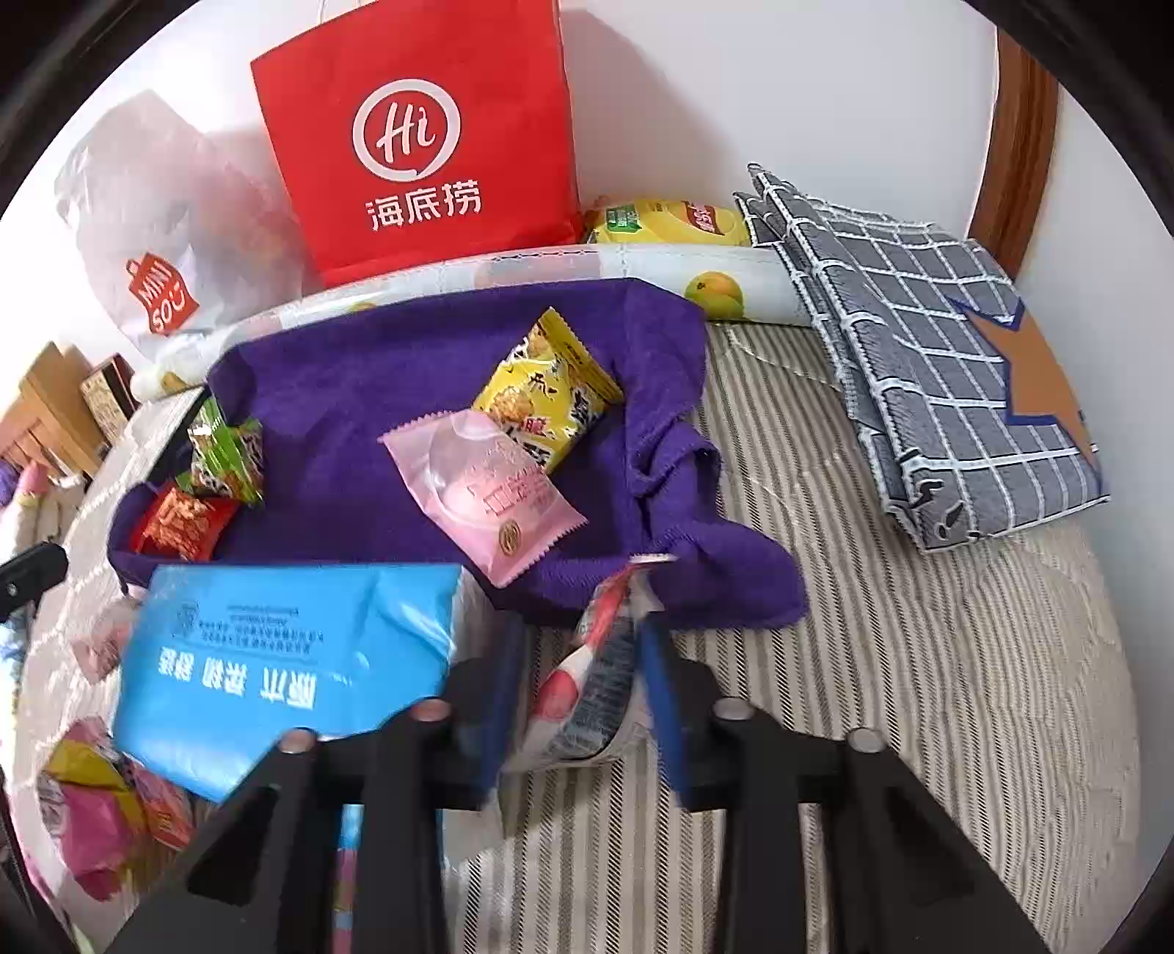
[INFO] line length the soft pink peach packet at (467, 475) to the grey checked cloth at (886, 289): 30.8cm
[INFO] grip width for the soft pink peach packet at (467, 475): 3.9cm
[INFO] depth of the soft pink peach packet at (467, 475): 15.0cm
